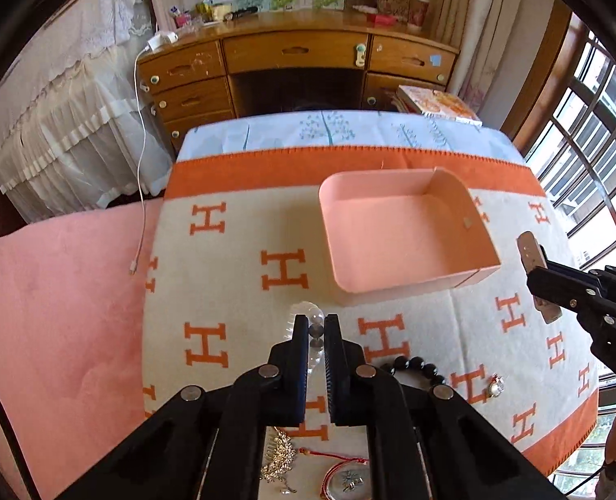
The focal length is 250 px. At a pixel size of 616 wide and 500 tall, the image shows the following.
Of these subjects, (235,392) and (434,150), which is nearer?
(235,392)

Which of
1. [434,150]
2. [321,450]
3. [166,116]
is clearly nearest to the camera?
[321,450]

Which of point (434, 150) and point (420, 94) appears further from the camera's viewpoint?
point (420, 94)

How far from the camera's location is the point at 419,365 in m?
0.20

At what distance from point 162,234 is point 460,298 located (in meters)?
0.36

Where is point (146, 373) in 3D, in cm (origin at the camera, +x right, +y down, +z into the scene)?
(-17.3, 12.9, 20.1)

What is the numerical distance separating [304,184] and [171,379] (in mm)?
271

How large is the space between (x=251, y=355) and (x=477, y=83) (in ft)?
3.64

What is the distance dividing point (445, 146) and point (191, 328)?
44.9 cm

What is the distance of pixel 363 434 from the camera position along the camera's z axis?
0.18 metres

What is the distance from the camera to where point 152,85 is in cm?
66.5

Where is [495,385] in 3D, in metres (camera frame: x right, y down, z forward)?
(0.203, 0.144, 0.184)

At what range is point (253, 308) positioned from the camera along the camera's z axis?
23.5 cm

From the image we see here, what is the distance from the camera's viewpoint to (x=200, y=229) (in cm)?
27.8

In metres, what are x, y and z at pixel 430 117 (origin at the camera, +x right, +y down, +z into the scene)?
(0.234, -0.259, 0.392)

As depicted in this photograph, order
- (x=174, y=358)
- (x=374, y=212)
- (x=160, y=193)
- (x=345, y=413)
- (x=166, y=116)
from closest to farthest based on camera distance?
(x=345, y=413)
(x=174, y=358)
(x=374, y=212)
(x=166, y=116)
(x=160, y=193)

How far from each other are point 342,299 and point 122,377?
1.328 feet

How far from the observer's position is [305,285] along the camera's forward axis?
246 mm

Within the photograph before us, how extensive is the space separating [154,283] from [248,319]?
0.407 feet

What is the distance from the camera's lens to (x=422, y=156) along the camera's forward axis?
0.33 meters

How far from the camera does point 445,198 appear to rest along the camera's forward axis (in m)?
0.28

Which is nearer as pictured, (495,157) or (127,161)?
(495,157)

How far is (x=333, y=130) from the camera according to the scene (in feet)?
1.18
